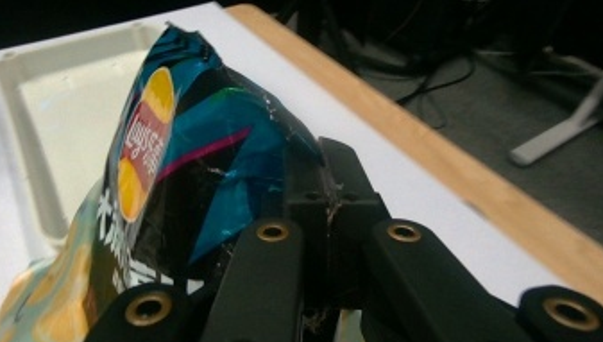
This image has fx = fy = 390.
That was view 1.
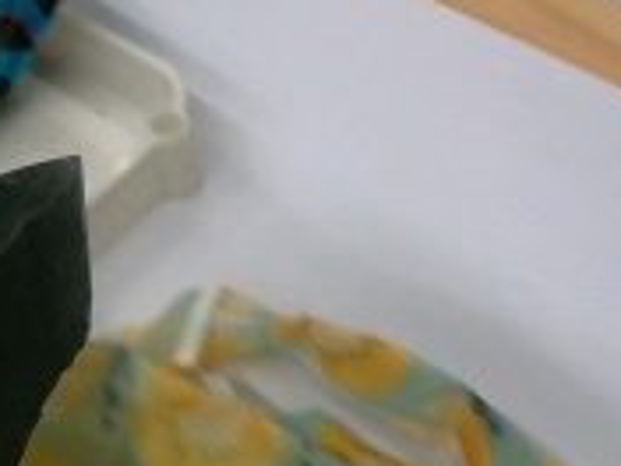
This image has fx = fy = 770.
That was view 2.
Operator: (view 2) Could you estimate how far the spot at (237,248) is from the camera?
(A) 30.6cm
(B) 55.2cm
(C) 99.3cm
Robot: (A) 30.6cm
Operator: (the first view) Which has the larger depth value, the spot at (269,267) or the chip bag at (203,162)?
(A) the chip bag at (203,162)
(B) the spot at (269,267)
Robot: (A) the chip bag at (203,162)
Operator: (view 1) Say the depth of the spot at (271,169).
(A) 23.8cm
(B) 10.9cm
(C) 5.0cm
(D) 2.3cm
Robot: (B) 10.9cm
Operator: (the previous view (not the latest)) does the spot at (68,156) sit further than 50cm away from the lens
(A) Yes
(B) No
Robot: (B) No
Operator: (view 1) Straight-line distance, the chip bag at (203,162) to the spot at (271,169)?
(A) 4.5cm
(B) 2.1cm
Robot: (B) 2.1cm
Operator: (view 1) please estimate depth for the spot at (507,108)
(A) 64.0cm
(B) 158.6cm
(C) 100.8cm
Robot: (B) 158.6cm
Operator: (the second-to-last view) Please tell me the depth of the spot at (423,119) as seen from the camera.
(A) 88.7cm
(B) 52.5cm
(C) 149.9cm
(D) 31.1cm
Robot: (C) 149.9cm
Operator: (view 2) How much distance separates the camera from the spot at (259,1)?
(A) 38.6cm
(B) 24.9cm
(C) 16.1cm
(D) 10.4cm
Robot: (A) 38.6cm
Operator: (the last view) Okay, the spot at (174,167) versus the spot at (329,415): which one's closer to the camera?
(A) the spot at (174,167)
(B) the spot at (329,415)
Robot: (B) the spot at (329,415)
